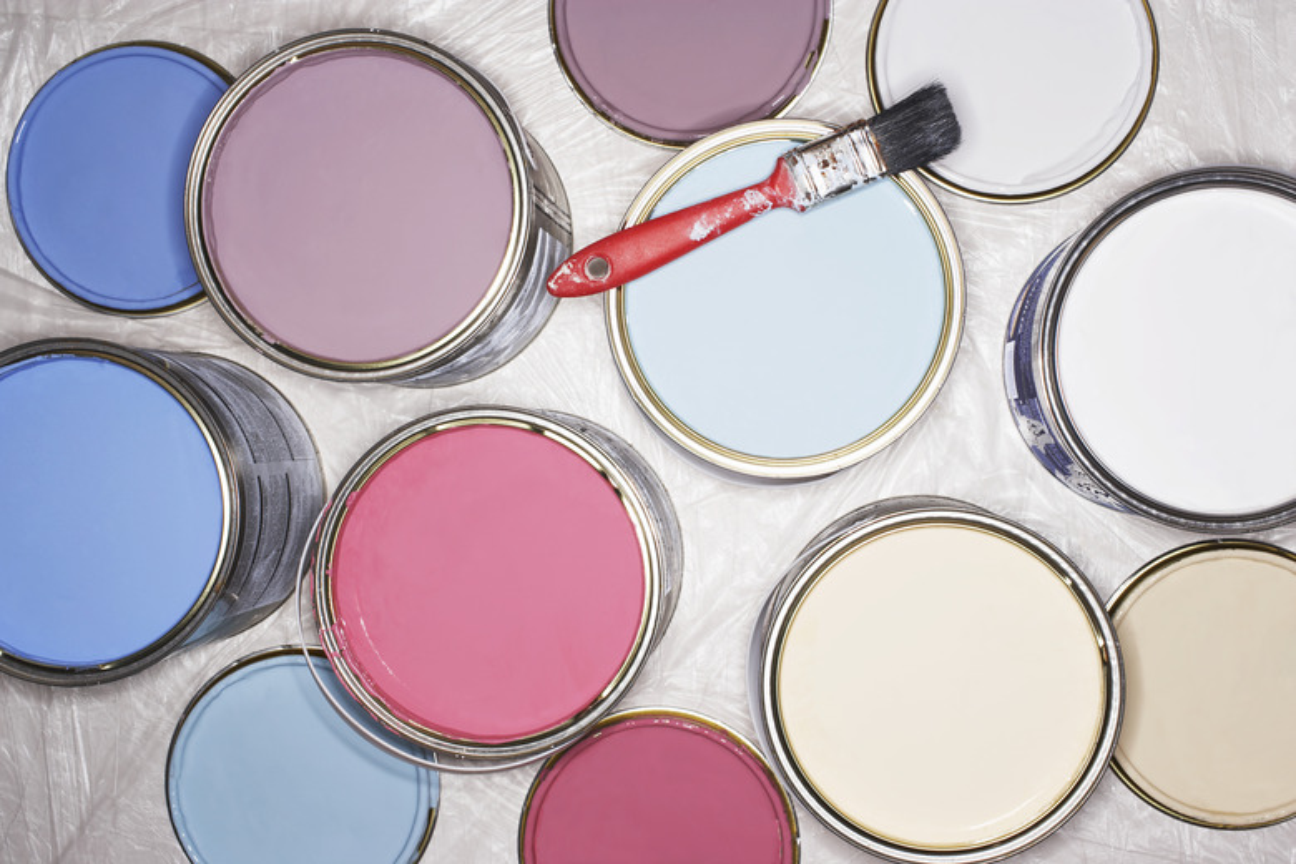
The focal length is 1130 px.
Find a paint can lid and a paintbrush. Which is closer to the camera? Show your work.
Paint can lid: pixel (289, 773), depth ≈ 62.8 cm
Paintbrush: pixel (778, 190), depth ≈ 55.0 cm
Compare the depths: 55.0 < 62.8
Closer: paintbrush
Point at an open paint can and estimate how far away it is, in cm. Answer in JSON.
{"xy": [492, 580], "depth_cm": 55.0}
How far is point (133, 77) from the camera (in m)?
0.629
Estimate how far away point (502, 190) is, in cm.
53.8
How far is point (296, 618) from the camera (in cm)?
65.1
